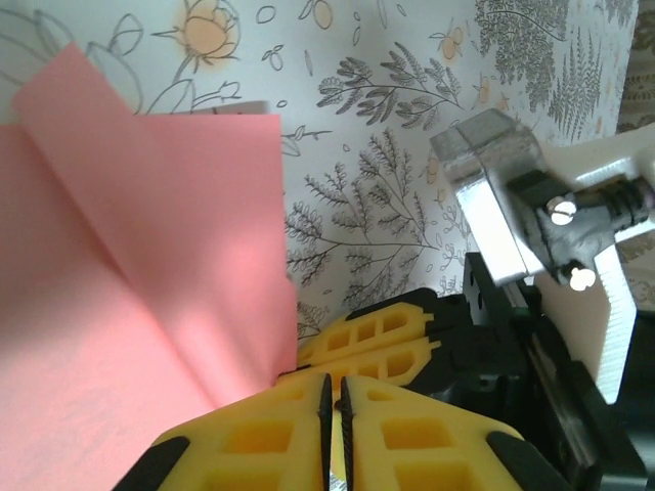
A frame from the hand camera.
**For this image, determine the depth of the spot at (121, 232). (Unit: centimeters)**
10.7

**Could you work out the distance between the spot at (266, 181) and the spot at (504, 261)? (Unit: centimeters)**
8.0

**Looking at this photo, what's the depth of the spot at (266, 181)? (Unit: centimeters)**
13.8

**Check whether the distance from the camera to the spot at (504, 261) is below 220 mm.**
Yep

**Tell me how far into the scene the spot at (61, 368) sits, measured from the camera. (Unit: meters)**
0.103

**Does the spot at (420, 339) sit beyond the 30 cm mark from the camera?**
Nope

